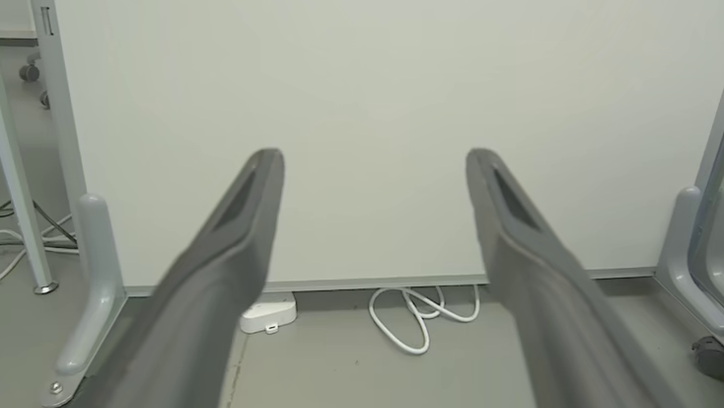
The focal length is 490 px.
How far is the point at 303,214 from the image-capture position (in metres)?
0.767

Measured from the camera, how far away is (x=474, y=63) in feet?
2.160

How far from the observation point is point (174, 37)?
0.621 metres

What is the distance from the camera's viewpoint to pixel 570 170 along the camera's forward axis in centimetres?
75.5

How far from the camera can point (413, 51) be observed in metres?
0.645

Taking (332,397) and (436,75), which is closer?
(436,75)

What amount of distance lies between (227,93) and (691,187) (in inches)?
30.22

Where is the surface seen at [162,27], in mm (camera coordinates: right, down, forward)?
(-261, -230, 614)

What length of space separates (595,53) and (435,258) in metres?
0.409

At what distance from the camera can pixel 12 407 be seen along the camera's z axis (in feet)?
2.354

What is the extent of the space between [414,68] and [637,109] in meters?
0.359

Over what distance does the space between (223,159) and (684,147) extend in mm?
728

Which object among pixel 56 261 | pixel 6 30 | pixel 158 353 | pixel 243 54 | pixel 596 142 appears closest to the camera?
pixel 158 353

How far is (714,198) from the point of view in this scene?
0.802 m

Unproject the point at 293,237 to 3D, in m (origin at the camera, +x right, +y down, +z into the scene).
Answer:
(-0.106, 0.050, 0.785)

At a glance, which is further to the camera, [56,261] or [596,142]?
[56,261]

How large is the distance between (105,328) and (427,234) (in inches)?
19.83

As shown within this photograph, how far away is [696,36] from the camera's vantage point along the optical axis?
2.144ft

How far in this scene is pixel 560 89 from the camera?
684 millimetres

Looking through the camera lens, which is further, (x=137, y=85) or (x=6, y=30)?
(x=6, y=30)

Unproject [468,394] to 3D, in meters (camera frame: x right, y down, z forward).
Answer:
(0.156, 0.275, 0.741)

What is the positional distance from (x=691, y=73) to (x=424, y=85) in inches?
16.39

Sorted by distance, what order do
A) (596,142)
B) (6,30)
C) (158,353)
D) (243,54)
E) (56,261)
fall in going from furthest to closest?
(6,30) > (56,261) > (596,142) > (243,54) > (158,353)
